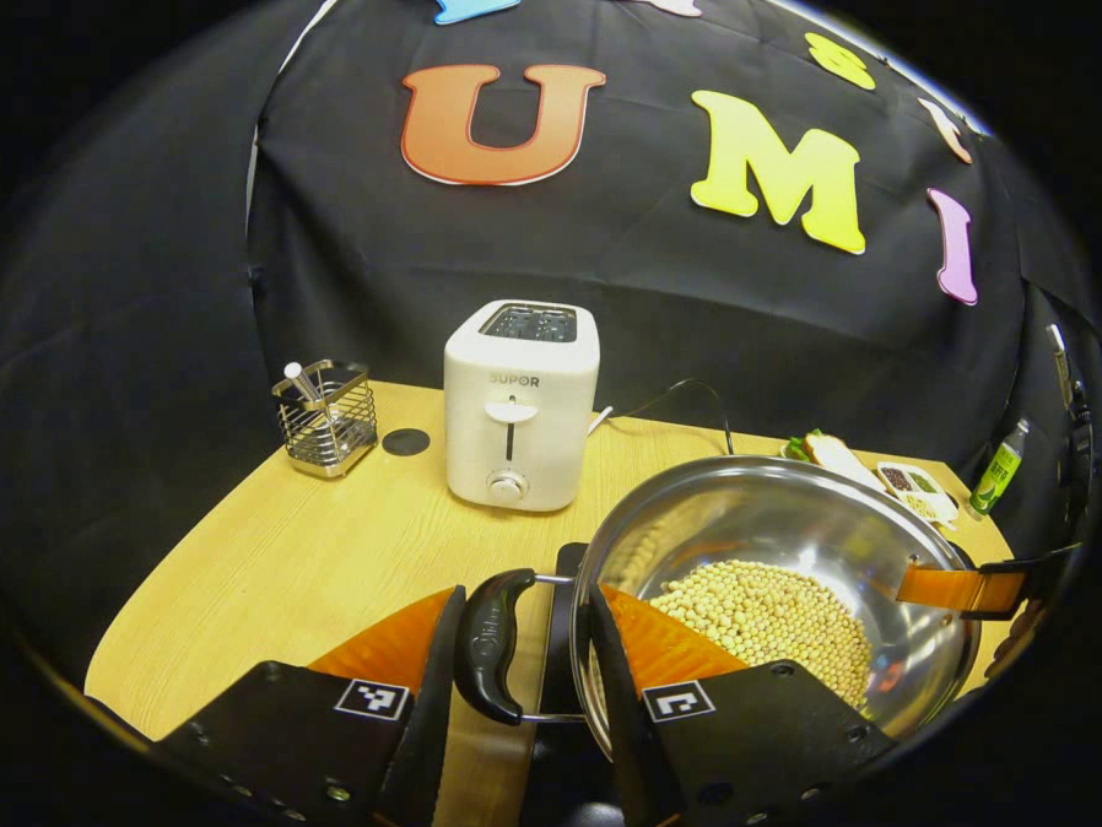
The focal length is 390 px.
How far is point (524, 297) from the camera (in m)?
0.52
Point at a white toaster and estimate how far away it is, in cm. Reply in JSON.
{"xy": [522, 401], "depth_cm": 25.7}
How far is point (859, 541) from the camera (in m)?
0.21
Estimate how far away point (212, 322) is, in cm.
42.3
